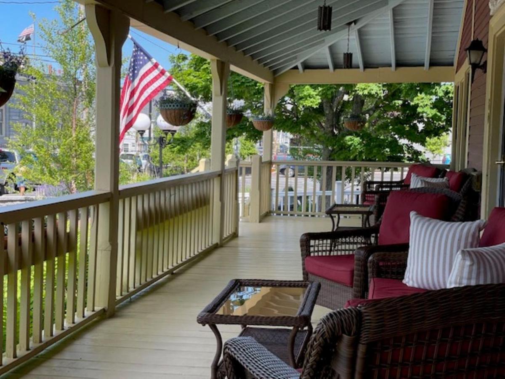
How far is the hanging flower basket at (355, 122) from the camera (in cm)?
1093.8
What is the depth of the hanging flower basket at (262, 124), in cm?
943.8
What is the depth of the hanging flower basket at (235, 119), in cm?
775.0
